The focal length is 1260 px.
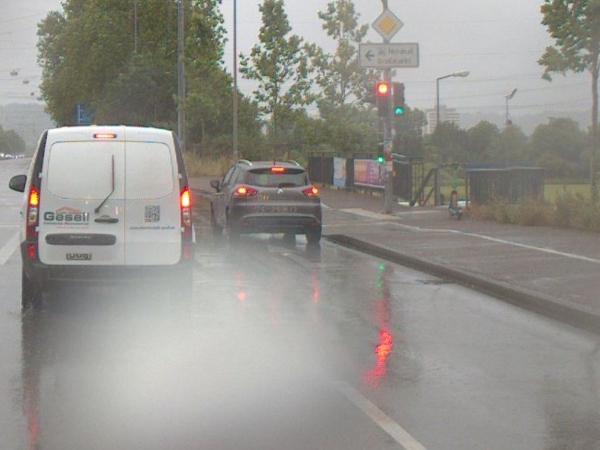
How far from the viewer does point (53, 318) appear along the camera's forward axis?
1204 cm

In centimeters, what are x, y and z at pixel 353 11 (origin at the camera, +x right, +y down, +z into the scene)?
(205, -792, 4947)

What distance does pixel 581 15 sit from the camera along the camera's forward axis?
86.9ft

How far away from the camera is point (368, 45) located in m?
32.4

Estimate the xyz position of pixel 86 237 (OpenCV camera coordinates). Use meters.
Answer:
(-2.05, 0.12, 12.06)

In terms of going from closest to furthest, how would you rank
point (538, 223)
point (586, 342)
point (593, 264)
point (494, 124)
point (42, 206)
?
point (586, 342) → point (42, 206) → point (593, 264) → point (538, 223) → point (494, 124)

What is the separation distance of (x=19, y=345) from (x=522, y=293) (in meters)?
5.76

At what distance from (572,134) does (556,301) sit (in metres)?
19.4

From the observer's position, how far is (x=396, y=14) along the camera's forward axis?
32.6 m

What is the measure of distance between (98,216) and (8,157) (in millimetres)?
1027

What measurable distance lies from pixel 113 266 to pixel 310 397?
435 centimetres

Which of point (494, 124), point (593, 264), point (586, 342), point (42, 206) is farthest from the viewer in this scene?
point (494, 124)

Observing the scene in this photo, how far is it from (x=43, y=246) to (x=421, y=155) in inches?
853

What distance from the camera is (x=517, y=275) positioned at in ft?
51.5

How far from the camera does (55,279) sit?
12.1 metres

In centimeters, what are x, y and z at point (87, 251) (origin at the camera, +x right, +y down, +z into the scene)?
(-205, 25, 1206)

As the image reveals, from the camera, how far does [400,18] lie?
32503 mm

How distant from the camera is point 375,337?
32.9 meters

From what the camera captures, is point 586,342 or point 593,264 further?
point 593,264

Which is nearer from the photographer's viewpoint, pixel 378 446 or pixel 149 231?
pixel 149 231

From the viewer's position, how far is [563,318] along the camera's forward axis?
1291 cm

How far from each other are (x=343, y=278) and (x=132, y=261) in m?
20.6

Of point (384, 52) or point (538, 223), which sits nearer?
point (538, 223)
